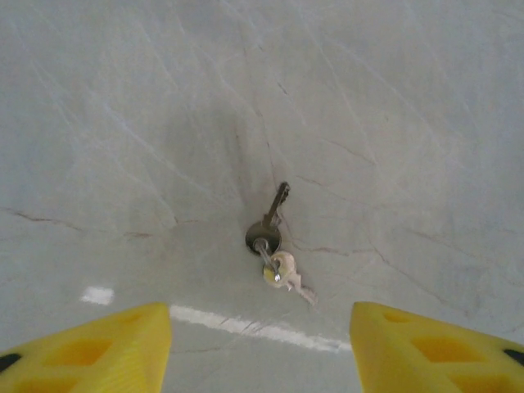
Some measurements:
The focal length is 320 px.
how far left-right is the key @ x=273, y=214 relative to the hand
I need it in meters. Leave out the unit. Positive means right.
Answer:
0.006
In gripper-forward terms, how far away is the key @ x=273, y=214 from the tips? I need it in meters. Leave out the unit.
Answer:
0.042
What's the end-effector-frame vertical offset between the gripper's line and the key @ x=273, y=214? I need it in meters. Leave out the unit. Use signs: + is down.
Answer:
-0.012
